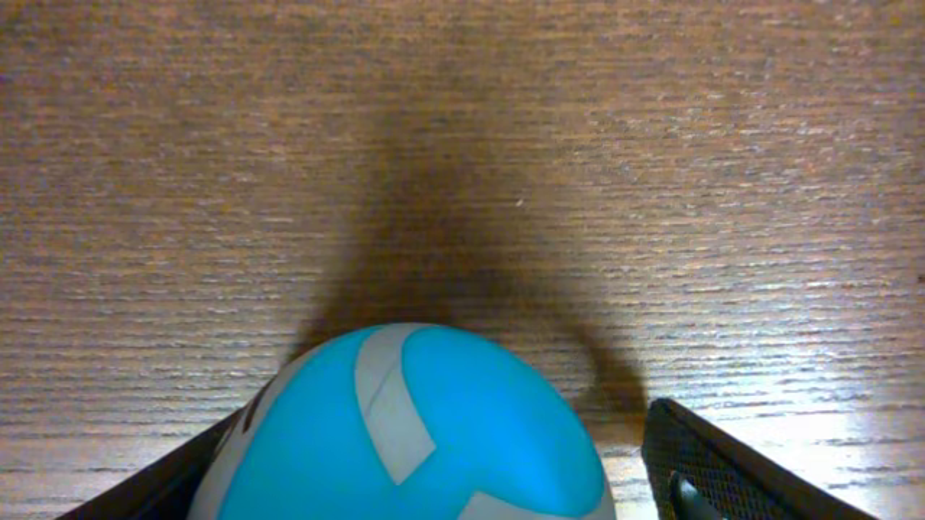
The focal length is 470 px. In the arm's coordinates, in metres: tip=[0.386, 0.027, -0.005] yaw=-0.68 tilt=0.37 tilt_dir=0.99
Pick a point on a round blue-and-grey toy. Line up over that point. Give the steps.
Round blue-and-grey toy: pixel (406, 425)
Spot straight below the gripper: (458, 426)
Error right in the image ≈ -0.006 m
Error up in the image ≈ 0.012 m
Image right, in the arm's axes = (cos(yaw), sin(yaw)) = (cos(-0.68), sin(-0.68)) = (0.778, -0.629)
Image up, in the arm's axes = (-sin(yaw), cos(yaw)) = (0.629, 0.778)
Move = error right · image right + error up · image up = -0.006 · (0.778, -0.629) + 0.012 · (0.629, 0.778) = (0.003, 0.013) m
Target = tip + move = (0.386, 0.027) + (0.003, 0.013) = (0.389, 0.040) m
Length of the move = √(0.003² + 0.013²) = 0.013 m
Lined up already (within 0.02 m)? 0.013 < 0.02, so yes
